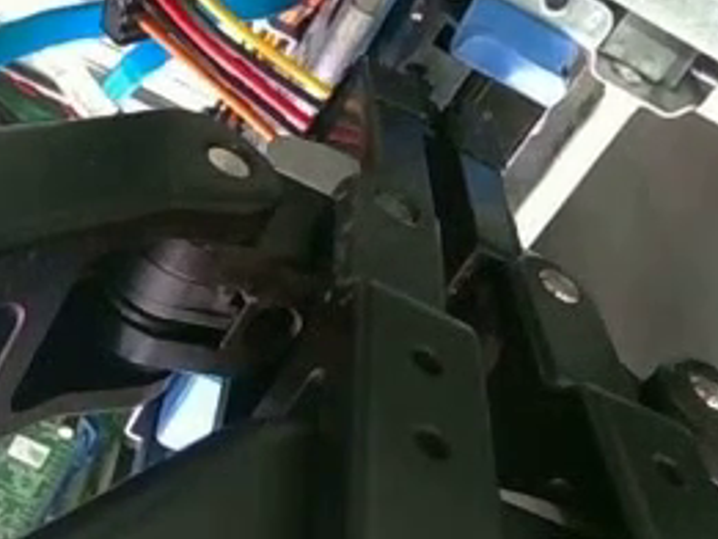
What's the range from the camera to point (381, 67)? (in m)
Approximately 0.161 m

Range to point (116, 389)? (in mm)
Approximately 118 mm

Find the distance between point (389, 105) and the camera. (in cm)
Approximately 14.9 cm

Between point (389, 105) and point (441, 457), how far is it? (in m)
Approximately 0.073 m

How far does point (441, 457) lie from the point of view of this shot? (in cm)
Approximately 8.7 cm

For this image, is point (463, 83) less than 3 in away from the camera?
No

